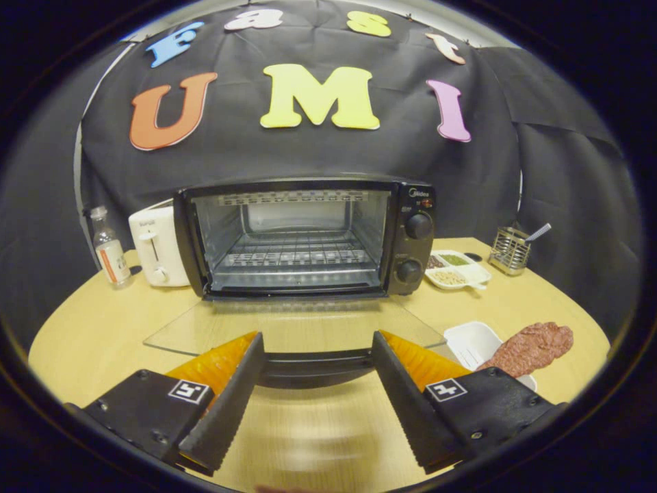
Q1. The spot at pixel (x=211, y=367) is how far from the camera?
A1. approximately 8.5 centimeters

Q2. Give me the range from the camera to the spot at pixel (x=371, y=98).
A2. approximately 53.0 centimeters

Q3. How far off is the spot at pixel (x=207, y=179) from whoever took this picture?
A3. approximately 52.4 centimeters

